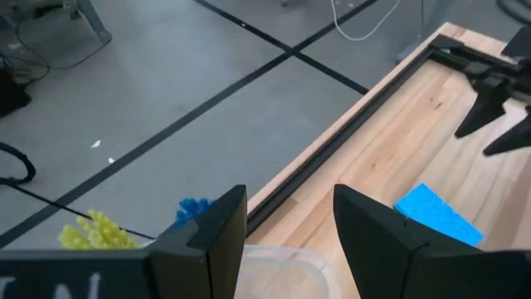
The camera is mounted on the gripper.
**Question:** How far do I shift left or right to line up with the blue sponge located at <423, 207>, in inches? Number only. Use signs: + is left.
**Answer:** -8.7

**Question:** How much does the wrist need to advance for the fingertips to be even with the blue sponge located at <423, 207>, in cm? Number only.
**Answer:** 24.8

